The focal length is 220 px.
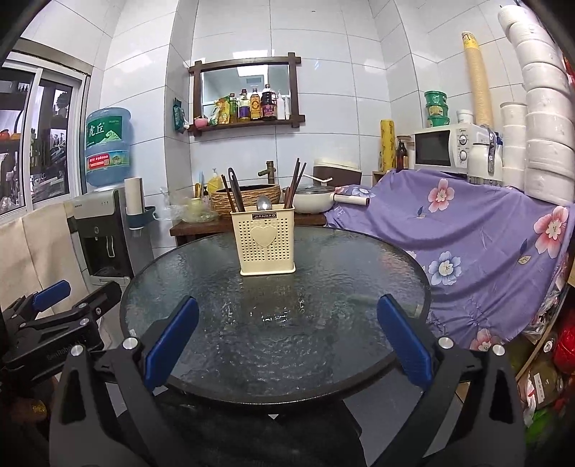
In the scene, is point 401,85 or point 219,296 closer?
point 219,296

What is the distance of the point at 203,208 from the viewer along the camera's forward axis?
1.131 metres

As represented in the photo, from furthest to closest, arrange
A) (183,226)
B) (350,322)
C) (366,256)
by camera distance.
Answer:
(183,226)
(366,256)
(350,322)

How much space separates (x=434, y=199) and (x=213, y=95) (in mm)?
1509

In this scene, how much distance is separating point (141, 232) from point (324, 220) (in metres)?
0.963

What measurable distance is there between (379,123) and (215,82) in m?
1.244

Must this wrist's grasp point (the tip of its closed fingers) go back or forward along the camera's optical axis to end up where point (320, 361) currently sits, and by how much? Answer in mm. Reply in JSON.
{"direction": "forward", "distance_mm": 135}

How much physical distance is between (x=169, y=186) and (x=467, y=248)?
138.2cm

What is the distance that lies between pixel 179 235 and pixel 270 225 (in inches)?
32.02

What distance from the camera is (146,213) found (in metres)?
0.892

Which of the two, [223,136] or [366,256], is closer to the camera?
[366,256]

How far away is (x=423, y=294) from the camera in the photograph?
15.15 inches

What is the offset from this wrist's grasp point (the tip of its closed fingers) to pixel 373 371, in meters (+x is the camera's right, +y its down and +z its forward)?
(0.112, 0.147, 0.102)

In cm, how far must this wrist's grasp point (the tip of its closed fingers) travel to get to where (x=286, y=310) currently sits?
28.4

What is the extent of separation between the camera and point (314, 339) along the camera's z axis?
311 mm

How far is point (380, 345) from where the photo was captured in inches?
10.92

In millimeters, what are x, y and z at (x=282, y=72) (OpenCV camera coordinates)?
(-31, -1132, 1271)

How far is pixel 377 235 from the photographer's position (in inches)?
37.84

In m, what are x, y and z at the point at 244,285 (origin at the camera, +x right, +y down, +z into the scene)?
(-0.097, 0.121, 0.487)

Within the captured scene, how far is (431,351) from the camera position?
0.213 ft

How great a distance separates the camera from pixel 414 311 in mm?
340

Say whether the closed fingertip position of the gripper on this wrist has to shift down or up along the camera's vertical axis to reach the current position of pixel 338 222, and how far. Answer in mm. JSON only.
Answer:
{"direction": "up", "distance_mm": 85}

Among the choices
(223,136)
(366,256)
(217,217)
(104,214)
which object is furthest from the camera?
(223,136)

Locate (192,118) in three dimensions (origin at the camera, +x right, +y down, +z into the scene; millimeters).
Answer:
(-652, -788, 1283)

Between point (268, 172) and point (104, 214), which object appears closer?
point (104, 214)

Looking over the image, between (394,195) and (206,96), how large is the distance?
55.21 inches

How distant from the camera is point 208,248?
2.400ft
